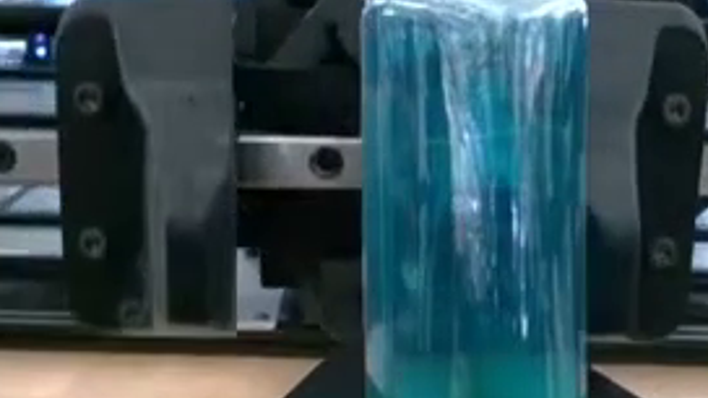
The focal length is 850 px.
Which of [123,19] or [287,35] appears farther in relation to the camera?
[287,35]

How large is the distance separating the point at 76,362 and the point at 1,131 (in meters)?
0.425

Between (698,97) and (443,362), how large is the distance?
0.086m

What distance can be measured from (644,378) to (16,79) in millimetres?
471

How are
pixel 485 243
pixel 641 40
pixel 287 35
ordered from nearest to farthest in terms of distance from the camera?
1. pixel 485 243
2. pixel 641 40
3. pixel 287 35

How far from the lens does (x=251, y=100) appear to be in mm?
159

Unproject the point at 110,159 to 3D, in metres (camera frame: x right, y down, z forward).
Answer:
(-0.041, -0.006, 0.142)

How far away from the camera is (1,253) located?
0.169 m

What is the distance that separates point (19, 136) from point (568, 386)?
115mm

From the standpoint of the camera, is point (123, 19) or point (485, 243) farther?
point (123, 19)

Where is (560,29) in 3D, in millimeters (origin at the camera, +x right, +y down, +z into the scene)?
(20, -16, 81)

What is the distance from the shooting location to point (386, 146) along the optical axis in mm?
82

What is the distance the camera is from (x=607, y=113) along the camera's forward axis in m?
0.135

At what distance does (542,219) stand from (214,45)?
75 millimetres

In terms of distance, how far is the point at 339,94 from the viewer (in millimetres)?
159

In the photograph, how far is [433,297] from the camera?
0.078m

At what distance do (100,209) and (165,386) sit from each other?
40.1 centimetres

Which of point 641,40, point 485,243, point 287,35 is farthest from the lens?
point 287,35

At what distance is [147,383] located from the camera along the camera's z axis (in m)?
0.523

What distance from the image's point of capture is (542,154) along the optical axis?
7.9 centimetres

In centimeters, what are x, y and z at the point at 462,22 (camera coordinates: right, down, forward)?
(1.0, -1.7, 7.9)

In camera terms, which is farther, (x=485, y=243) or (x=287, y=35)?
(x=287, y=35)

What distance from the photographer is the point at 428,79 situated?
0.080 metres
